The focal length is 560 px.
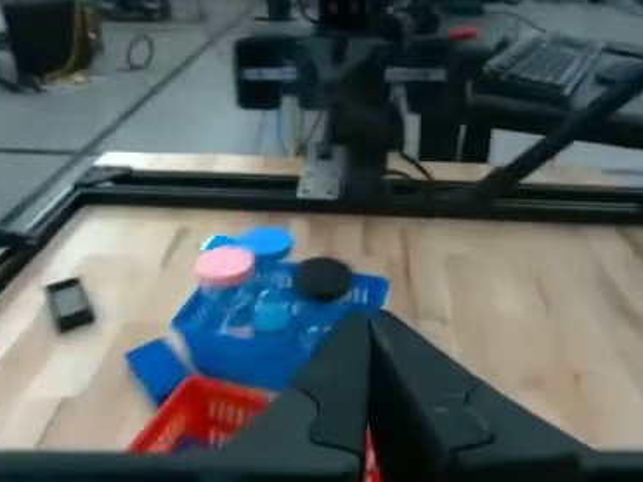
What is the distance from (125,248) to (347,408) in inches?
23.70

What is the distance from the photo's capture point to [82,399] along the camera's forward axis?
1.431 feet

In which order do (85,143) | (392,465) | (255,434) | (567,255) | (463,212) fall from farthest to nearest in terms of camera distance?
(85,143)
(463,212)
(567,255)
(392,465)
(255,434)

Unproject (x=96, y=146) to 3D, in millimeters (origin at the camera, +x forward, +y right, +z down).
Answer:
(3065, -1244, -521)

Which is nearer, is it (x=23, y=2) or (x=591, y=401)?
(x=591, y=401)

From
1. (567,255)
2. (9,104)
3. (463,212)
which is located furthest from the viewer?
(9,104)

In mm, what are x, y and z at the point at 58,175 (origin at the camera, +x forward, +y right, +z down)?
(2738, -1301, -321)

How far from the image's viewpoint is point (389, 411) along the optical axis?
0.083 metres

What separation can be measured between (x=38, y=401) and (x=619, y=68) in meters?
1.043

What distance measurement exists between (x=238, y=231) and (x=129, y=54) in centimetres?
460.8

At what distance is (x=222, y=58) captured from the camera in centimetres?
462.3

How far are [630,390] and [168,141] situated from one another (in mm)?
3005

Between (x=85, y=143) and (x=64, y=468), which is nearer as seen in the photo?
(x=64, y=468)

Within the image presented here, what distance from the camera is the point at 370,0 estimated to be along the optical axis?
466 millimetres

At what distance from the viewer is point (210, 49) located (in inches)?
189.36

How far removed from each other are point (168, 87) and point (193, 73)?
362 millimetres

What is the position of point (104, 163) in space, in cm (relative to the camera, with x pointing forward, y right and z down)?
(78.3, -30.5, -10.9)

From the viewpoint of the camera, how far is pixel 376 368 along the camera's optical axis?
0.085 meters

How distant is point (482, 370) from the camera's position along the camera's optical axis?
471 mm

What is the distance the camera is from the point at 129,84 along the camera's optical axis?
4052 mm

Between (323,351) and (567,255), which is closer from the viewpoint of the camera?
(323,351)

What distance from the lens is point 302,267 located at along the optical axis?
417 mm
